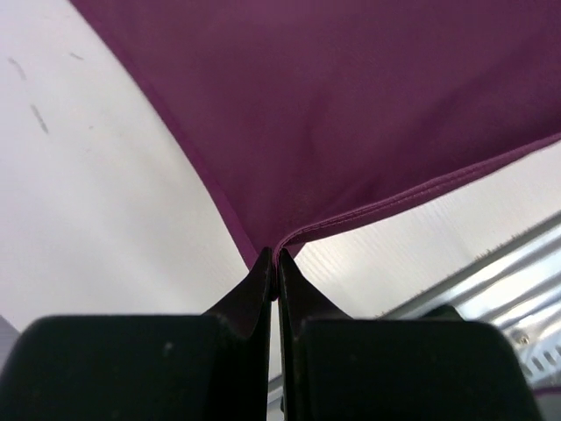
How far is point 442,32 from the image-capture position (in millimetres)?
227

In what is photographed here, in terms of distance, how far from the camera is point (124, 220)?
0.311 meters

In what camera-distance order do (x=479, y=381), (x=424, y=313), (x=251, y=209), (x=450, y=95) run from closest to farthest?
(x=479, y=381), (x=450, y=95), (x=251, y=209), (x=424, y=313)

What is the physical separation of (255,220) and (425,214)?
13.9cm

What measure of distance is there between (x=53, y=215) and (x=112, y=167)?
0.264ft

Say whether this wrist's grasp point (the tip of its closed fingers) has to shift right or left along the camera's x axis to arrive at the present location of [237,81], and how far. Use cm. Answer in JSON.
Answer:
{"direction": "left", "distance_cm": 3.0}

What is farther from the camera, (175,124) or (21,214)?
(21,214)

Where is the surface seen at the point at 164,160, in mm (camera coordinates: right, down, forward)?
(-99, -43, 290)

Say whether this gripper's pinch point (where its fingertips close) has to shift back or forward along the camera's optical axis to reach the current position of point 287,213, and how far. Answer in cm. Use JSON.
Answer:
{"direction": "forward", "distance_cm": 12.0}

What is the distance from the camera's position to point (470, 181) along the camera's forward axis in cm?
26.3

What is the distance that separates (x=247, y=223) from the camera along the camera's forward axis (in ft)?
0.936

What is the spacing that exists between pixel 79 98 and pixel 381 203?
0.844 ft

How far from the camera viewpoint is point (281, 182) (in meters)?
0.268

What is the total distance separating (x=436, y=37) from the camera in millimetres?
228

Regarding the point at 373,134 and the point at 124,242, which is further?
the point at 124,242

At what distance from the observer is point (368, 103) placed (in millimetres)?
246

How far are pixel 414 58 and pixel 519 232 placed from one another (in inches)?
6.50

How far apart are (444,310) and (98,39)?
0.364 metres

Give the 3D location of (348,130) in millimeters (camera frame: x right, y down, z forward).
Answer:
(49, -60, 252)

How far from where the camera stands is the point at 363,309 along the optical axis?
313 mm

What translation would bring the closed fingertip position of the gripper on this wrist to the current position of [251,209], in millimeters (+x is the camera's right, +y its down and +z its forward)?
(-21, -21, 131)

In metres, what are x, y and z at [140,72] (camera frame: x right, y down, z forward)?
(-0.110, -0.110, 0.268)

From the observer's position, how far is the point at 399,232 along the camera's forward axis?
0.944ft

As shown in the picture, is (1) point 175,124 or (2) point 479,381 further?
(1) point 175,124

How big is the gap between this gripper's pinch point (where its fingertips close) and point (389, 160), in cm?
14.0

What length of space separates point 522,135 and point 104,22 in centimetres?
31.8

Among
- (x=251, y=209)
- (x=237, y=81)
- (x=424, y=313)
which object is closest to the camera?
(x=237, y=81)
